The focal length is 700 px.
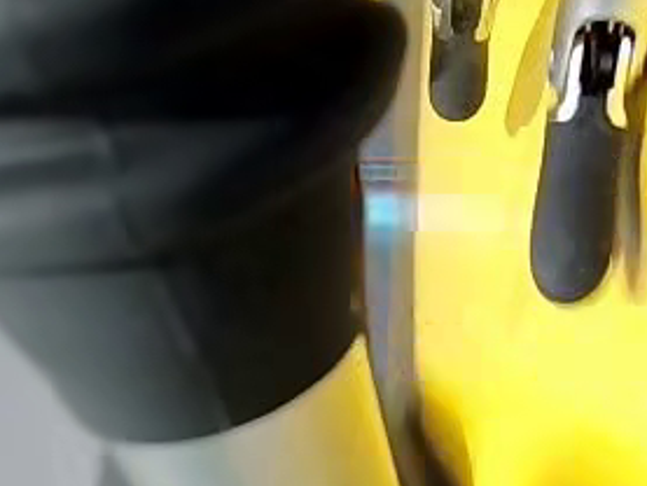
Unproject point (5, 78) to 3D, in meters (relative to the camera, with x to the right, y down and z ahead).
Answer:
(-0.022, -0.012, 0.053)

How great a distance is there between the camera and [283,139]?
5.6 cm

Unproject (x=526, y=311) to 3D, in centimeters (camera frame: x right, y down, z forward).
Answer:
(4.8, 1.6, 16.3)

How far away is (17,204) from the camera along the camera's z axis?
5.8 cm

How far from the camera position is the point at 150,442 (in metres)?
0.076

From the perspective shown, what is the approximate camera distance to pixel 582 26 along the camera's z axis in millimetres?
107

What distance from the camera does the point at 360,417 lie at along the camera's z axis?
81 mm

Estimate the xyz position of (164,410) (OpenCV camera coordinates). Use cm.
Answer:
(-1.5, 1.6, 7.2)

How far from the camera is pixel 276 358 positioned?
6.9cm

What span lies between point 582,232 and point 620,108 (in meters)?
0.022

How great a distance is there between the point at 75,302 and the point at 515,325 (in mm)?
125

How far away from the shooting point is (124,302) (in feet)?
0.208

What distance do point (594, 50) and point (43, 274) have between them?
86mm

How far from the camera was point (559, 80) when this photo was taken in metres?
0.113

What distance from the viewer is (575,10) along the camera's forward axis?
107 mm

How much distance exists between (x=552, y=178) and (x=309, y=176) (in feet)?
0.234
